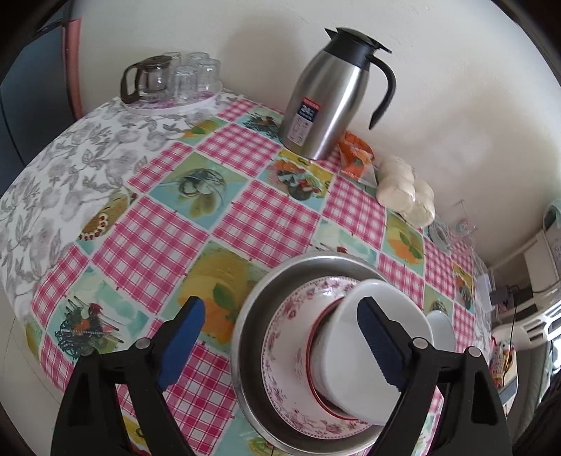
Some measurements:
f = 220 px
> What's the camera's distance to the steel basin located at (250, 316)? Give it in cm.
around 18 centimeters
> What distance separates the floral plate located at (281, 355) from the camera? Give it in cm.
around 19 centimeters
> The smaller white bowl located at (439, 330) and the steel thermos jug located at (325, 94): distance? Give it in cm.
around 44 centimeters
> What's the range from the camera to the steel thermos jug located at (325, 94)? Give it in cm.
around 30 centimeters
> camera to point (388, 375) longer than camera to the smaller white bowl located at (439, 330)?
no
> Point (348, 210) or point (125, 324), farther from camera?
point (348, 210)
> Compute the depth of point (209, 120) in camera coordinates. Give it in cm.
around 39 centimeters
> How far is the steel basin located at (250, 316) to the floral plate located at (281, 355)? Give it in cm.
around 6 centimeters
